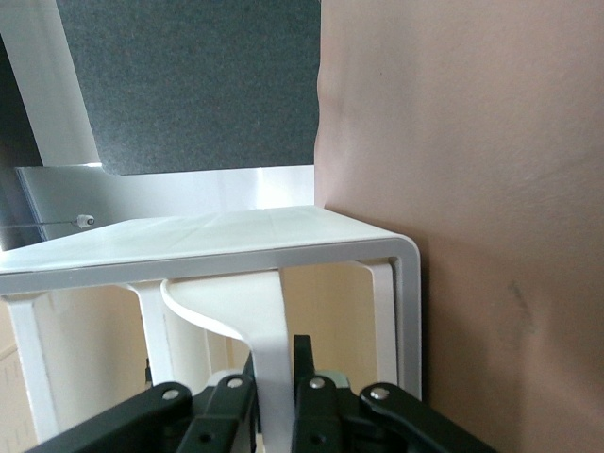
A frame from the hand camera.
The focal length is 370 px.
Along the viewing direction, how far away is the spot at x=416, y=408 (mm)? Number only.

104

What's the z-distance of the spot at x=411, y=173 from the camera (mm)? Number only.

231

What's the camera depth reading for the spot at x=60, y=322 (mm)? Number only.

216

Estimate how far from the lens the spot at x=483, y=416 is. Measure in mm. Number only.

165

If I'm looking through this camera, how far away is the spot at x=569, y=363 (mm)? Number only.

114

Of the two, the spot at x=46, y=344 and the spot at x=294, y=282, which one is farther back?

spot at x=294, y=282

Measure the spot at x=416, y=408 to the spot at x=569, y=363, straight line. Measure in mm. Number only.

53

